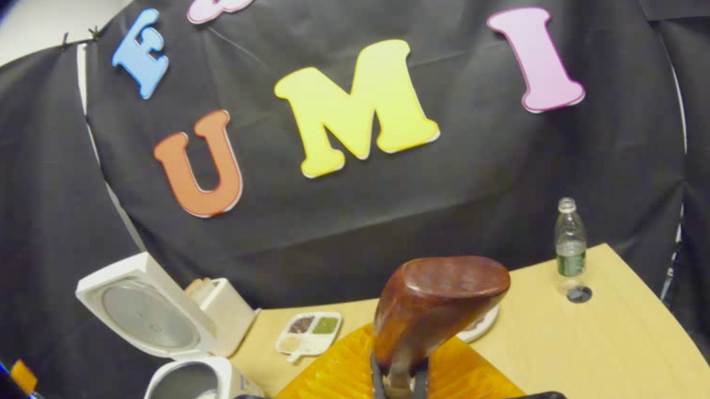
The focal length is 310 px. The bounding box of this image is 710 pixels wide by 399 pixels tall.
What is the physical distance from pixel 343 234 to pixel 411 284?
0.742 meters

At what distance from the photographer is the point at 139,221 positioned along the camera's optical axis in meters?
0.872

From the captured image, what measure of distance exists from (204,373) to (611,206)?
1.089m

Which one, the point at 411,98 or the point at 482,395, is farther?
the point at 411,98

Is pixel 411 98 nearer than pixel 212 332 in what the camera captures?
No

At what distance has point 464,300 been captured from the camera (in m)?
0.066

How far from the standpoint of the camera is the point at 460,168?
70.3cm

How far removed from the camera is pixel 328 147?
779 mm

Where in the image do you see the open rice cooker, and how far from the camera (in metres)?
[184, 396], 0.415 metres

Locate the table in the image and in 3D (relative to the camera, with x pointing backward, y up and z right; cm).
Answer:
(619, 368), at (-25.9, -30.4, 39.8)

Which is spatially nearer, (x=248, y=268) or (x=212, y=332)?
(x=212, y=332)

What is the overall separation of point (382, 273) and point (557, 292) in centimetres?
46.3

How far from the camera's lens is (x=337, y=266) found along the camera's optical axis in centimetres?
83.9

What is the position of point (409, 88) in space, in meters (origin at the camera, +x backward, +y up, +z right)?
(-0.695, 0.311, 0.127)

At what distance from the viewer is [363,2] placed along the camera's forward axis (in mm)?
652

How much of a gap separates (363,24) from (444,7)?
219 mm

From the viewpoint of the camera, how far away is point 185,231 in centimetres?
89.2

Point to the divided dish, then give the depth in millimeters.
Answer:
[309, 330], 682 millimeters

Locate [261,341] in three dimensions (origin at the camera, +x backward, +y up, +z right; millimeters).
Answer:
(-699, -421, -259)

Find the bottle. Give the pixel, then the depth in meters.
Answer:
(569, 240), 0.443 meters

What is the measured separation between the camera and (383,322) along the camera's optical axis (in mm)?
86
